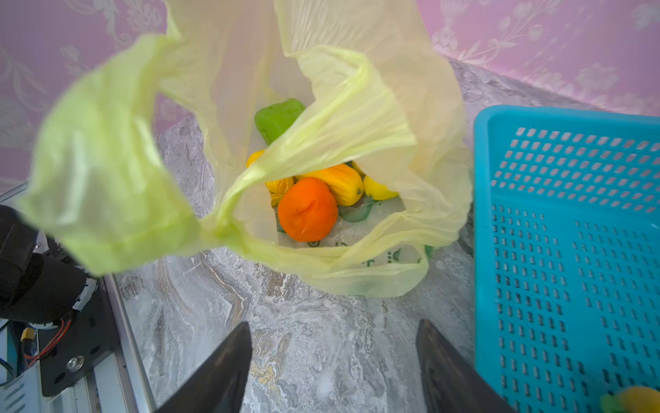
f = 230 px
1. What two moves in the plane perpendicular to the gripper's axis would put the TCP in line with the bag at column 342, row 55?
0.7 centimeters to the right, 9.6 centimeters up
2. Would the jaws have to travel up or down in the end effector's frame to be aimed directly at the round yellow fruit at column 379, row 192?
down
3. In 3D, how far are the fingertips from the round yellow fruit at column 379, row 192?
21.9 centimeters
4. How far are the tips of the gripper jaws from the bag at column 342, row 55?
11.6 centimeters
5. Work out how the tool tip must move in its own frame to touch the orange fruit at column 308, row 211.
2.3 centimeters to the left, 3.8 centimeters down, 16.4 centimeters forward
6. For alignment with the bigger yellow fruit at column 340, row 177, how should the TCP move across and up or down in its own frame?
1.5 centimeters to the right, 2.2 centimeters down
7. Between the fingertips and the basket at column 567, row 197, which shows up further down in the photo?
the fingertips
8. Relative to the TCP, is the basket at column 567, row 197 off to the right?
yes
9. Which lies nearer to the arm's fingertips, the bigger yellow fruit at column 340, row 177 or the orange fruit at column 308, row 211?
the orange fruit
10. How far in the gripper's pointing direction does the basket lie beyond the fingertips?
19.2 centimeters
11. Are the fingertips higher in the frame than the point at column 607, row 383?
yes
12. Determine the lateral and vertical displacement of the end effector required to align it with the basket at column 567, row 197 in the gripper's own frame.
29.3 centimeters to the right, 3.6 centimeters down
